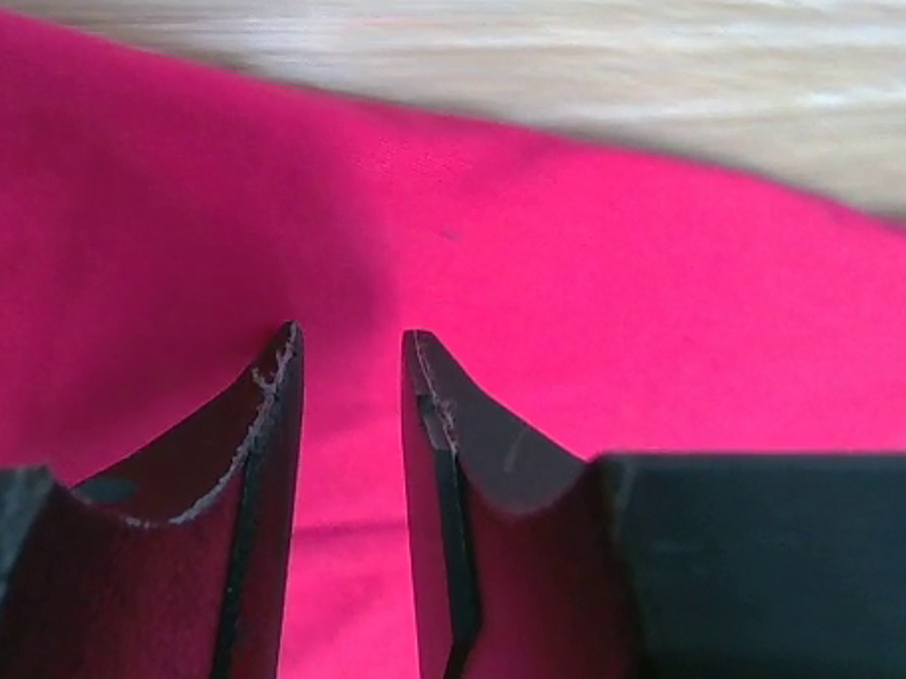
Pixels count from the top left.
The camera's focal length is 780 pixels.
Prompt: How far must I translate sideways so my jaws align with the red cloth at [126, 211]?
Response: My estimate is 0.040 m left.

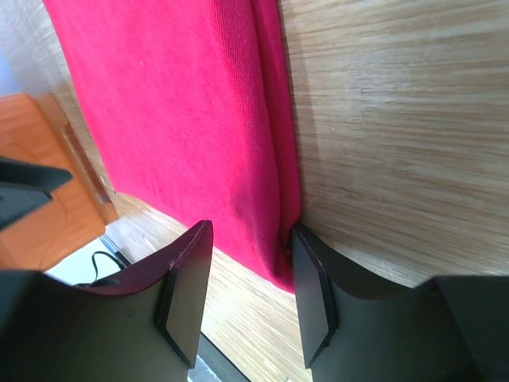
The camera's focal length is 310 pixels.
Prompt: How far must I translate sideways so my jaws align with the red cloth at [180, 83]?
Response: My estimate is 0.032 m left.

